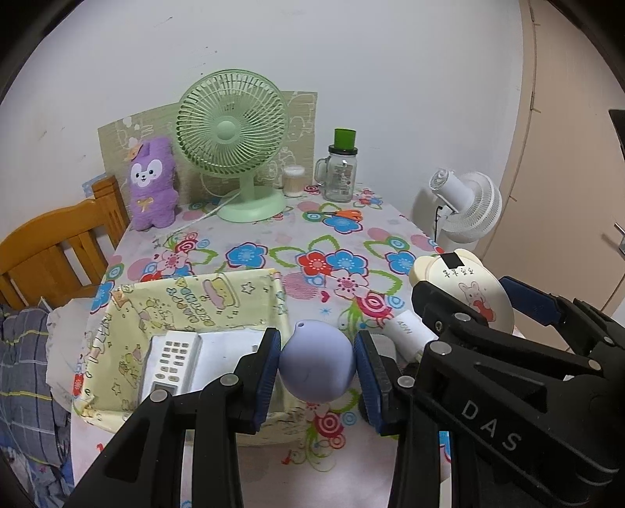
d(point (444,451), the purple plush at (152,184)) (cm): 68.8
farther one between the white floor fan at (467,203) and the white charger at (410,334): white floor fan
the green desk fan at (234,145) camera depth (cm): 35.6
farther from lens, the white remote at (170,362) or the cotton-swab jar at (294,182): cotton-swab jar
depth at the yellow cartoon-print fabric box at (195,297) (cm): 23.8
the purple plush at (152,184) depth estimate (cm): 42.6
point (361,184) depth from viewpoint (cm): 71.4
